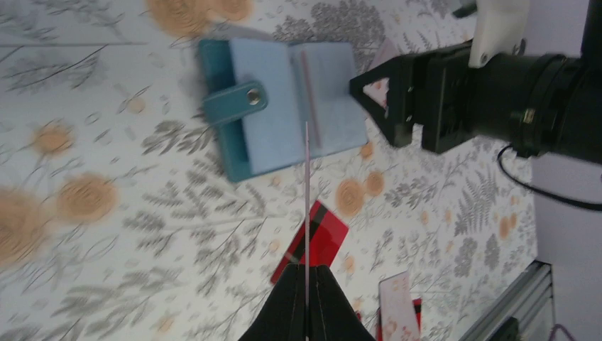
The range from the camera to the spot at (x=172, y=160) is 21.2 centimeters.
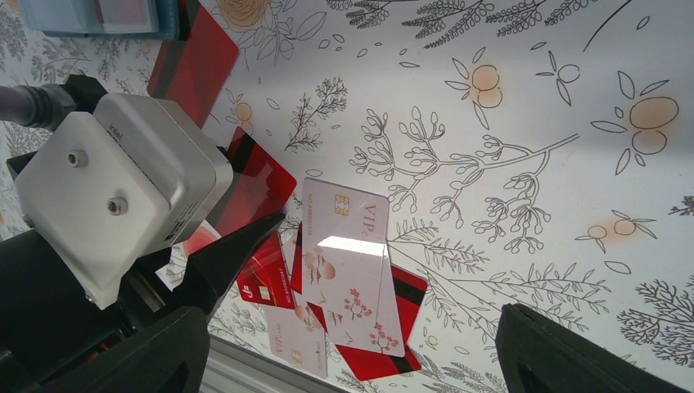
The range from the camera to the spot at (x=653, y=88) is 11.8 centimeters.
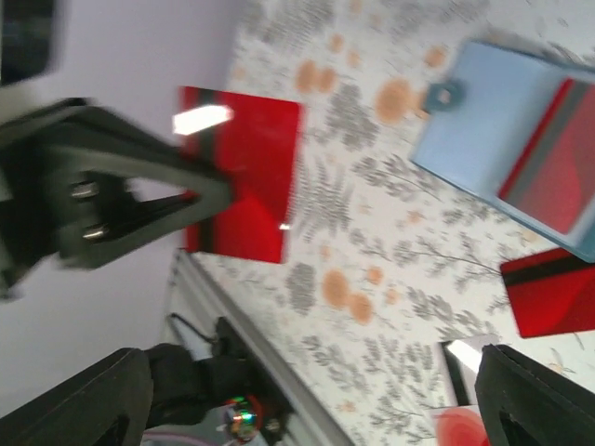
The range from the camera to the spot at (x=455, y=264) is 31.2 centimeters.
